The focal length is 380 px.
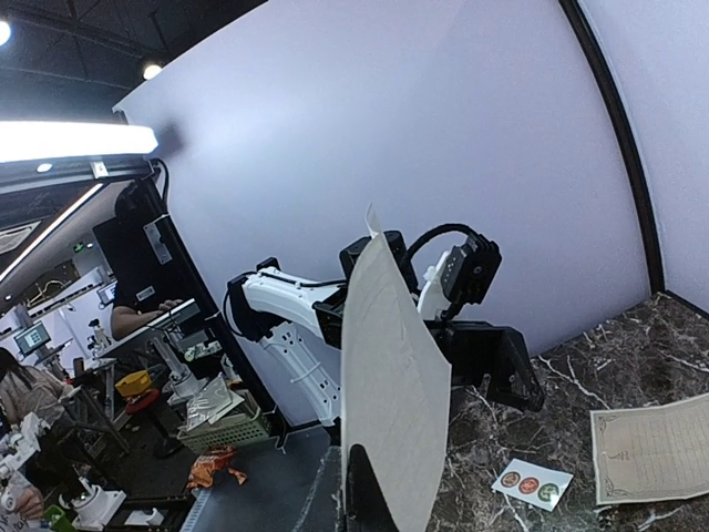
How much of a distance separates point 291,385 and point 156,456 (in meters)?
2.497

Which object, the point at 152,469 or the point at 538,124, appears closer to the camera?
the point at 538,124

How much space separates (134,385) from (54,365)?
3.092 feet

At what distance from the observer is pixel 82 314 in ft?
10.891

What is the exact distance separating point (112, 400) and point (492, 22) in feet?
12.520

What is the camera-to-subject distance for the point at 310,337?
83.6 centimetres

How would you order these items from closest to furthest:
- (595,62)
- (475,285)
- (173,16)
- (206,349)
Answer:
(475,285) → (595,62) → (206,349) → (173,16)

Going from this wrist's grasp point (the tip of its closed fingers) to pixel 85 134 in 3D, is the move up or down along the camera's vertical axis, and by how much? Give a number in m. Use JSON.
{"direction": "up", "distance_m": 0.265}

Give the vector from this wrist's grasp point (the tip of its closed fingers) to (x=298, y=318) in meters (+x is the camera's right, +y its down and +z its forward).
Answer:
(-0.061, 0.017, 0.411)

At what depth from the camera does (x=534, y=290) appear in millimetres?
765

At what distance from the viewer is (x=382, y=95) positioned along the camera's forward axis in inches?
27.22

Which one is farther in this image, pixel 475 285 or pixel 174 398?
pixel 174 398

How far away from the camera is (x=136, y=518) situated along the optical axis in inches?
28.69

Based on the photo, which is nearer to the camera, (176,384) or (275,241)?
(275,241)

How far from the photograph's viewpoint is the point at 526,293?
2.518 feet

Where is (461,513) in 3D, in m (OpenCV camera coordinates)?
(0.178, 0.375, 0.476)

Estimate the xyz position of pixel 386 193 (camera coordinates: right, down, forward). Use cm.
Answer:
(8.3, -14.6, 74.3)

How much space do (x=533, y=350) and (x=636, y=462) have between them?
1.434ft

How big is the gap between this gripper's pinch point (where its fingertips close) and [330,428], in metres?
0.570

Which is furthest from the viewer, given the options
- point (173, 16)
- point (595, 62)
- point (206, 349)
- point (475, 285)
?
point (173, 16)

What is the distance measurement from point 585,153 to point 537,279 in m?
0.297

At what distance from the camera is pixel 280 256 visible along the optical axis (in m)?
0.800

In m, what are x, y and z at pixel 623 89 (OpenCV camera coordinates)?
(0.583, -0.371, 0.585)

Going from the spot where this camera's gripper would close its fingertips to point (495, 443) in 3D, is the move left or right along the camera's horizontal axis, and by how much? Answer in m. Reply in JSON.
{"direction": "right", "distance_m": 0.265}

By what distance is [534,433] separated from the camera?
1.816ft

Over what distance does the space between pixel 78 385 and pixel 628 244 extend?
3785 millimetres

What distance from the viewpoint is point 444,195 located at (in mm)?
732
